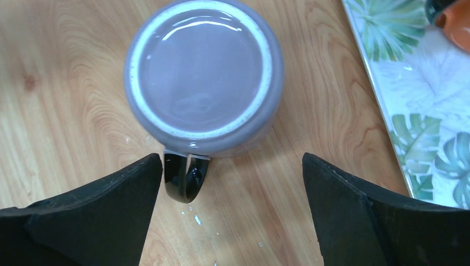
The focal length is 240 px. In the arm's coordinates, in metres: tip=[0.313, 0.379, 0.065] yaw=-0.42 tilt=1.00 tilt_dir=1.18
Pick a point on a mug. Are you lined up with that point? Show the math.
Mug: pixel (204, 65)
Where the gripper would land if lowered straight down: (223, 160)
Gap right in the picture ≈ -0.005 m
Gap up in the picture ≈ 0.046 m
Picture right, in the arm's axes = (cos(yaw), sin(yaw)) = (cos(-0.42), sin(-0.42)) = (0.913, -0.408)
Picture up, in the arm's axes = (-sin(yaw), cos(yaw)) = (0.408, 0.913)
Move = gap right * picture right + gap up * picture up = -0.005 * (0.913, -0.408) + 0.046 * (0.408, 0.913) = (0.014, 0.044) m
New position = tip + move = (0.313, 0.379) + (0.014, 0.044) = (0.327, 0.423) m
Length of the move = sqrt(0.014^2 + 0.044^2) = 0.046 m
Lined up (within 0.02 m)? 0.046 >= 0.02, so no
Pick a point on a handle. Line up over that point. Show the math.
Handle: pixel (183, 180)
Where the gripper would land if lowered straight down: (223, 160)
Gap right in the picture ≈ -0.021 m
Gap up in the picture ≈ -0.012 m
Picture right, in the arm's axes = (cos(yaw), sin(yaw)) = (cos(-0.42), sin(-0.42)) = (0.913, -0.408)
Picture up, in the arm's axes = (-sin(yaw), cos(yaw)) = (0.408, 0.913)
Move = gap right * picture right + gap up * picture up = -0.021 * (0.913, -0.408) + (-0.012) * (0.408, 0.913) = (-0.024, -0.002) m
New position = tip + move = (0.313, 0.379) + (-0.024, -0.002) = (0.289, 0.377) m
Length of the move = sqrt((-0.024)^2 + (-0.002)^2) = 0.024 m
Lined up already (within 0.02 m)? 0.024 >= 0.02, so no
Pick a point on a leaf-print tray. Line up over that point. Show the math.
Leaf-print tray: pixel (417, 65)
Where the gripper would land if lowered straight down: (223, 160)
Gap right in the picture ≈ 0.148 m
Gap up in the picture ≈ 0.071 m
Picture right, in the arm's axes = (cos(yaw), sin(yaw)) = (cos(-0.42), sin(-0.42)) = (0.913, -0.408)
Picture up, in the arm's axes = (-sin(yaw), cos(yaw)) = (0.408, 0.913)
Move = gap right * picture right + gap up * picture up = 0.148 * (0.913, -0.408) + 0.071 * (0.408, 0.913) = (0.164, 0.004) m
New position = tip + move = (0.313, 0.379) + (0.164, 0.004) = (0.477, 0.383) m
Length of the move = sqrt(0.164^2 + 0.004^2) = 0.164 m
Lined up already (within 0.02 m)? 0.164 >= 0.02, so no
